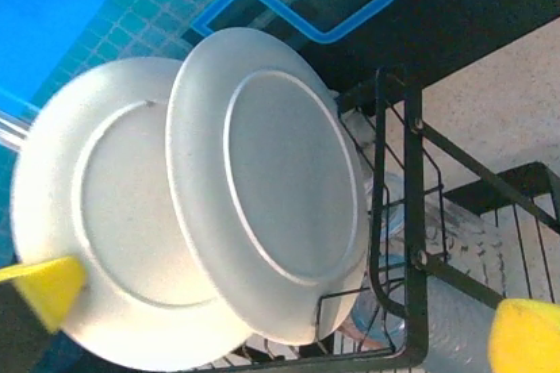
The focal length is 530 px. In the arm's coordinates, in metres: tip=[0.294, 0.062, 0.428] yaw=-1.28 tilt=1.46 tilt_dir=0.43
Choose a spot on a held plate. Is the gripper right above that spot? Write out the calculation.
Held plate: at (107, 234)
Spot straight below the gripper: below the picture
Offset right in the picture ≈ -0.152 m
Offset up in the picture ≈ 0.152 m
Picture right, in the arm's axes = (cos(yaw), sin(yaw)) = (cos(-1.28), sin(-1.28)) = (0.287, -0.958)
Picture up, in the arm's axes = (-sin(yaw), cos(yaw)) = (0.958, 0.287)
Move = offset right × picture right + offset up × picture up = -0.152 × (0.287, -0.958) + 0.152 × (0.958, 0.287) = (0.102, 0.189) m
Goal = tip + move = (0.294, 0.062) + (0.102, 0.189) = (0.396, 0.251) m
Length of the move = √(0.102² + 0.189²) = 0.215 m
Lined up (within 0.02 m)? 0.215 ≥ 0.02, so no
